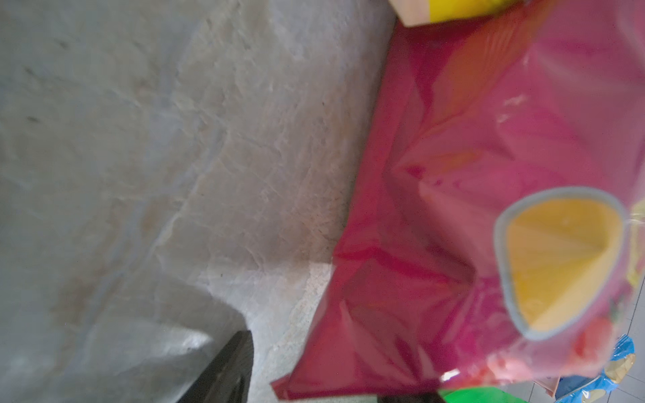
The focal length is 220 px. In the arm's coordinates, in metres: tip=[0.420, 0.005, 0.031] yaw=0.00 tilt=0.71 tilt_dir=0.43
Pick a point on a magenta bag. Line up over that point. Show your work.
Magenta bag: pixel (487, 202)
Going straight down, the gripper lands at: (292, 317)
Gap right in the image ≈ 0.027 m
Gap up in the image ≈ 0.058 m
Image right, in the arm's axes = (cos(yaw), sin(yaw)) = (cos(0.00), sin(0.00)) = (1.000, 0.000)
Image up, in the arm's axes = (-sin(yaw), cos(yaw)) = (0.000, 1.000)
Move = gap right · image right + gap up · image up = 0.027 · (1.000, 0.000) + 0.058 · (0.000, 1.000) = (0.027, 0.058) m
Goal = tip + move = (0.420, 0.005) + (0.027, 0.058) = (0.447, 0.063) m
Distance to move = √(0.027² + 0.058²) = 0.064 m
Lined up before moving (within 0.02 m)? 0.064 ≥ 0.02, so no
